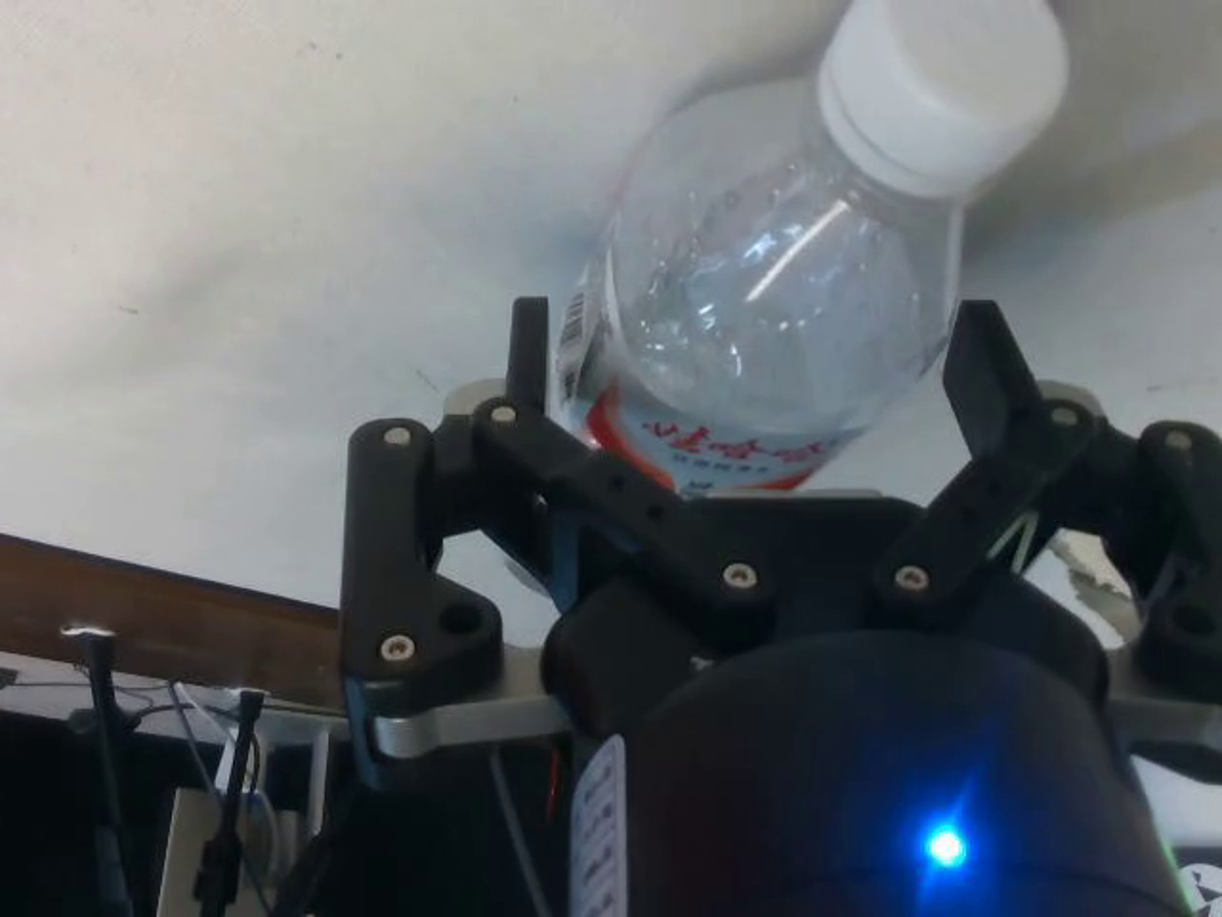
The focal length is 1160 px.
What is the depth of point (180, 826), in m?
1.224
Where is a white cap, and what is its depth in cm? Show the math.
Location: (940, 90)
Endpoints: (820, 98), (1060, 98)
Size in the image = 1060 - 820 = 240 px
Real size: about 3.3 cm
Depth = focal length * real size / size in the image = 1160 * 3.3 / 240 = 15.9 cm
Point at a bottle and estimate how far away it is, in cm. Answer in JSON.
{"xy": [766, 295], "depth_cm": 19.4}
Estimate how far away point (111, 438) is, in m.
0.416
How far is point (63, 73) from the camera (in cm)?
22.6
